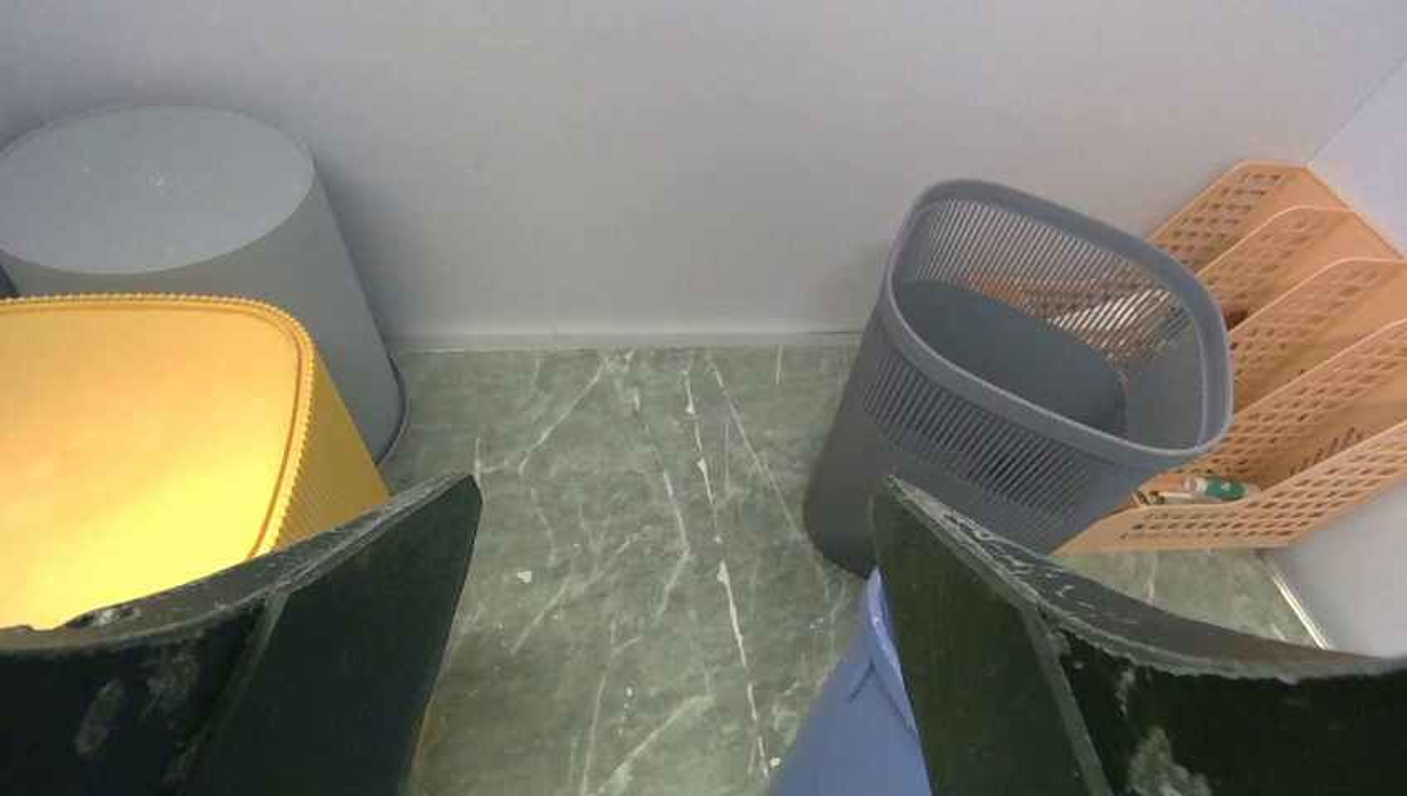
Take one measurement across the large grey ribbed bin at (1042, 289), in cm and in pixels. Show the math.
Real size ~ 22.3 cm
Opposite edges: (858, 353), (1172, 465)
Apparent size = sqrt((1172 - 858)**2 + (465 - 353)**2) = 333 px
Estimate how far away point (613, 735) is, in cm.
56.2
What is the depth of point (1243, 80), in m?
0.69
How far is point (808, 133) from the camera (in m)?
0.67
